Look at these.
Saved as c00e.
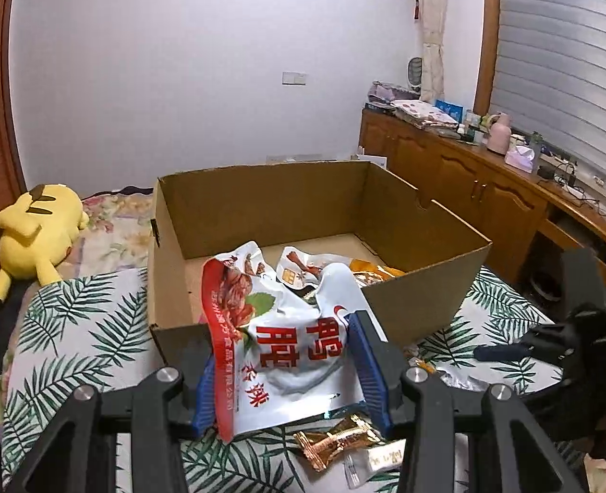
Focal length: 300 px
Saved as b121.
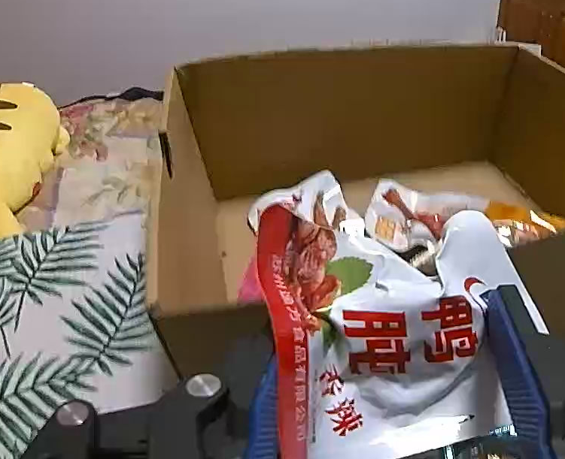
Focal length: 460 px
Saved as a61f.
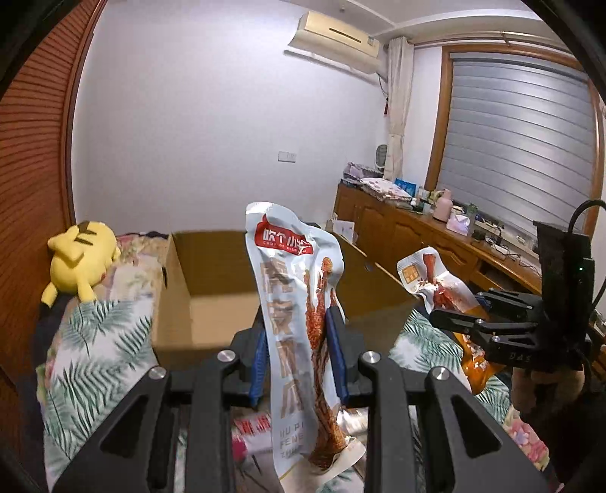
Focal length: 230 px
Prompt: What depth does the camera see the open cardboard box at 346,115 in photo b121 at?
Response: Approximately 37.0 cm.

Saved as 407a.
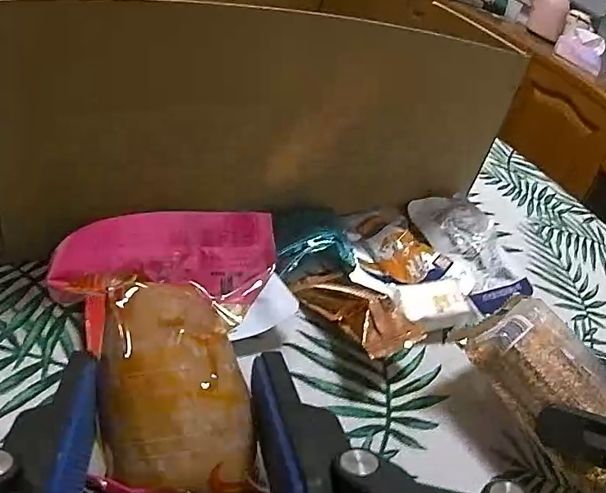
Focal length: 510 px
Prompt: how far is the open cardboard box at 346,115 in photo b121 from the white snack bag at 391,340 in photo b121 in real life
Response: I'd say 28.8 cm.

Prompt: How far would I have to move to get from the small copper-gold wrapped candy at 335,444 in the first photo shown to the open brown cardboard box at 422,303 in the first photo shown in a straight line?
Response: That's roughly 14.0 cm.

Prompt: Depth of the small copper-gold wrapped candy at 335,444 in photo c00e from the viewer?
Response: Approximately 18.6 cm.

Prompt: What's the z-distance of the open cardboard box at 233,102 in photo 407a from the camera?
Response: Roughly 20.3 cm from the viewpoint.

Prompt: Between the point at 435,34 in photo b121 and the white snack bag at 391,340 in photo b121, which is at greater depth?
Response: That's the point at 435,34 in photo b121.

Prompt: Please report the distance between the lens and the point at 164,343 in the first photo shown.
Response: 14.9 cm or so.

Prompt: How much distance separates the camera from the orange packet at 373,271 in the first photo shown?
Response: It's roughly 37.0 cm from the lens.

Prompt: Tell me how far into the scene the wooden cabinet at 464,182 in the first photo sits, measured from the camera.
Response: 139.7 cm, roughly.

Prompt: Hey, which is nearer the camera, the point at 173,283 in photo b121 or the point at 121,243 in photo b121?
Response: The point at 173,283 in photo b121 is closer.

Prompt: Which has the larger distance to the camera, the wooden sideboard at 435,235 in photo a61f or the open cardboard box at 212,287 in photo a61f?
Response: Probably the wooden sideboard.

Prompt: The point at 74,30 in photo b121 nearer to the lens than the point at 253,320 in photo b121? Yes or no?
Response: No

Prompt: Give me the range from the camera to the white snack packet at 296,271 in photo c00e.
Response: Roughly 36.0 cm.

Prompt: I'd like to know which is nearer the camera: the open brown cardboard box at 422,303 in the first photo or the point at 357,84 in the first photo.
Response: The open brown cardboard box at 422,303 in the first photo is the nearer one.

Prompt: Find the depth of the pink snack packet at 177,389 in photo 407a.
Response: It's about 10.0 cm away.

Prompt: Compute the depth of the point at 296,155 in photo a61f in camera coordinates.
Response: The point at 296,155 in photo a61f sits about 196.8 cm away.

